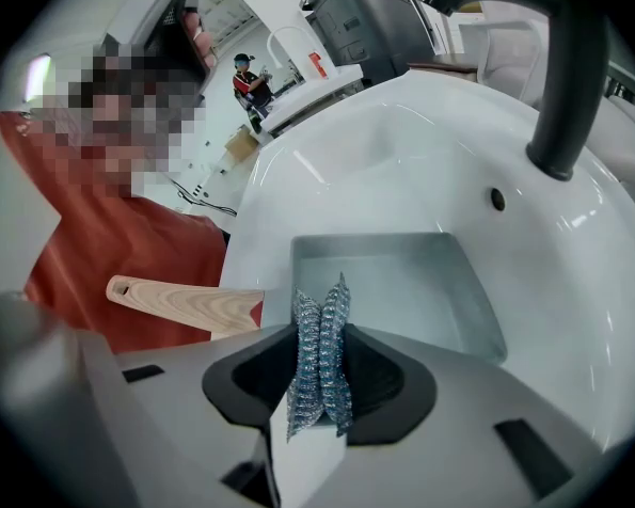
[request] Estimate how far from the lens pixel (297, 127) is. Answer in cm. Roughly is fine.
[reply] 30 cm
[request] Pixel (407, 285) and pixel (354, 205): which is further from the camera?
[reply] pixel (354, 205)
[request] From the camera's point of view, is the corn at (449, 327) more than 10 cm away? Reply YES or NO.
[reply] The camera can't see the corn from here.
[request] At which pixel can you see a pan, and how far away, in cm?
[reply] (394, 287), 17 cm
